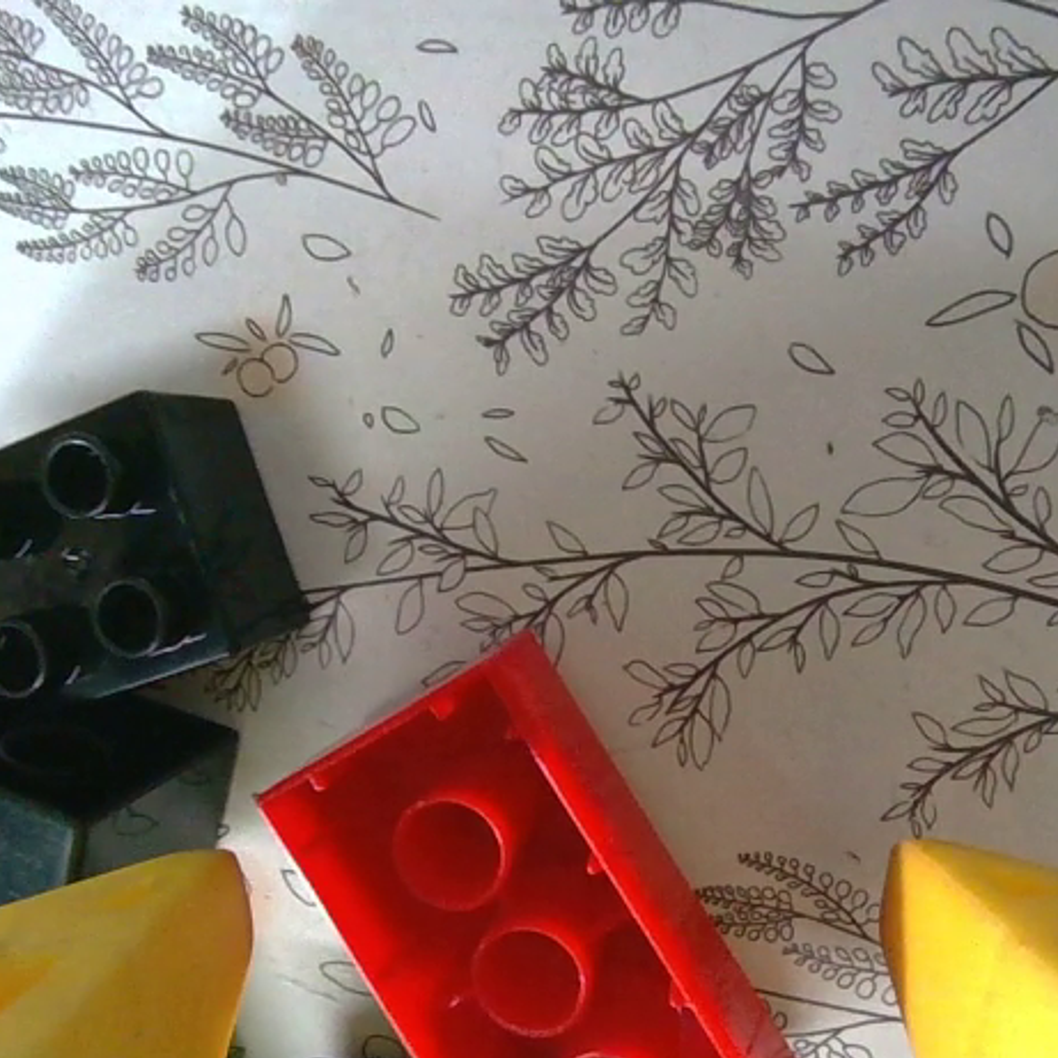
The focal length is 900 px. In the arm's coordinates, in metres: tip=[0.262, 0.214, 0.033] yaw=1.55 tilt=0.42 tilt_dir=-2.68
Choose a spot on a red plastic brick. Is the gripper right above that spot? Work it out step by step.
Red plastic brick: pixel (515, 912)
Spot straight below the gripper: (568, 888)
Gap right in the image ~ -0.005 m
Gap up in the image ~ -0.003 m
Image right, in the arm's axes = (cos(yaw), sin(yaw)) = (cos(1.55), sin(1.55)) = (0.021, 1.000)
Image up, in the arm's axes = (-sin(yaw), cos(yaw)) = (-1.000, 0.021)
Move = gap right * image right + gap up * image up = -0.005 * (0.021, 1.000) + (-0.003) * (-1.000, 0.021) = (0.003, -0.005) m
Target = tip + move = (0.262, 0.214) + (0.003, -0.005) = (0.265, 0.209) m
Distance to move = sqrt(0.003**2 + (-0.005)**2) = 0.006 m
Lined up (within 0.02 m)? 0.006 < 0.02, so yes
